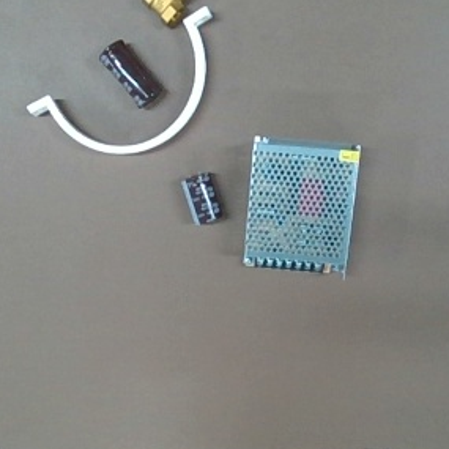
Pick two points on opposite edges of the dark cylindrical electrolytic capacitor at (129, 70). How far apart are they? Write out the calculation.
Real size ≈ 6.7 cm
Edge pixels: (109, 46), (155, 101)
Size in the image = √((155 − 109)² + (101 − 46)²) = 72 px
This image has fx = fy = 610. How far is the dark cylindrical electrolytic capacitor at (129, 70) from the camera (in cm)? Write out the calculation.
Depth = focal length × real size / size in the image = 610 × 6.7 / 72 = 56.8 cm
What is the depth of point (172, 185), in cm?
62.0
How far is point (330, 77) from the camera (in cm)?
59.2
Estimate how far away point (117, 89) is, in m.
0.604
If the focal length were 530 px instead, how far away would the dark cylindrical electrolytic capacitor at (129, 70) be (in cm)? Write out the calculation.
Depth = focal length × real size / size in the image = 530 × 6.7 / 72 = 49.3 cm
